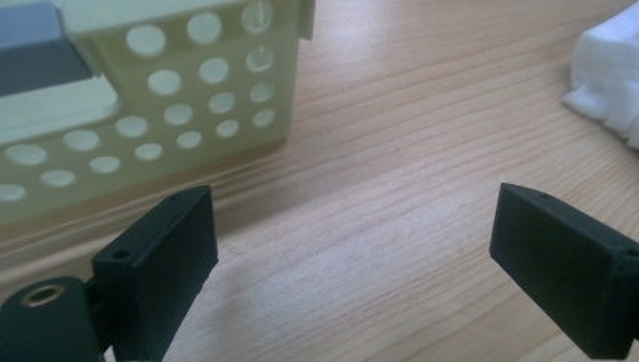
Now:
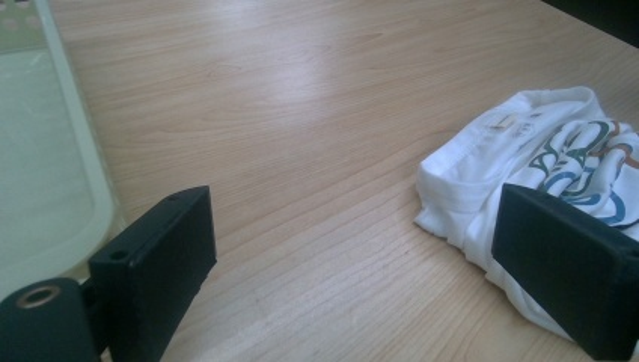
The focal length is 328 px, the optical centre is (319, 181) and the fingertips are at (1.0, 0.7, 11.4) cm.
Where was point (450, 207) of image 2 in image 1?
[626, 77]
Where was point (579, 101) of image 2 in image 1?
out of view
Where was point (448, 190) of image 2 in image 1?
[628, 55]
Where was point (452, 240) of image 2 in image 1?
[616, 120]
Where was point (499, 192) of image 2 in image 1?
out of view
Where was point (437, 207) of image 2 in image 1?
[598, 83]
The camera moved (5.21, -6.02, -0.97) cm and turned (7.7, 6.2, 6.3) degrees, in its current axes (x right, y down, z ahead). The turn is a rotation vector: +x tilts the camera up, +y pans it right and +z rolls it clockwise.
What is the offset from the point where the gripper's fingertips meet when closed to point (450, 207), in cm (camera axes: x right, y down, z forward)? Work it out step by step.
In image 1: (626, 77)
Lens distortion: small
Without the rotation = (626, 77) rotated by (-7.7, -6.2, -6.3) degrees = (547, 103)
Shift in y = 103 - 207 = -104 px
Pixels from centre = 103 - 181 = -78 px
Depth = (focal length * move down - pixels from centre * move ahead) / shift = (328 * (-6.02) - (-78) * (-0.97)) / (-104) = (-1974.56 - 75.66) / (-104) = -2050.22 / (-104) = 19.7 cm
Right of the camera = (x - centre x) * depth / focal length = (450 - 319) * 19.7 / 328 = 7.9 cm
Down from the camera = (y - centre y) * depth / focal length = (207 - 181) * 19.7 / 328 = 1.6 cm
Offset = (right, down, depth) - fingertips = (7.9, 1.6, 19.7) - (1.0, 0.7, 11.4) = (6.9, 0.9, 8.3) cm
Is that point where the fingertips would close? no
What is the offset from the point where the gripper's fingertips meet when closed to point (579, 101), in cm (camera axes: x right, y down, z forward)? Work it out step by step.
In image 1: out of view, so can't triangulate
Estimated depth: about 23.0 cm
Right of the camera: about 18.4 cm
Down from the camera: about -5.6 cm
Offset = (right, down, depth) - fingertips = (18.4, -5.6, 23.0) - (1.0, 0.7, 11.4) = (17.4, -6.3, 11.6) cm
Is that point where the fingertips would close? no
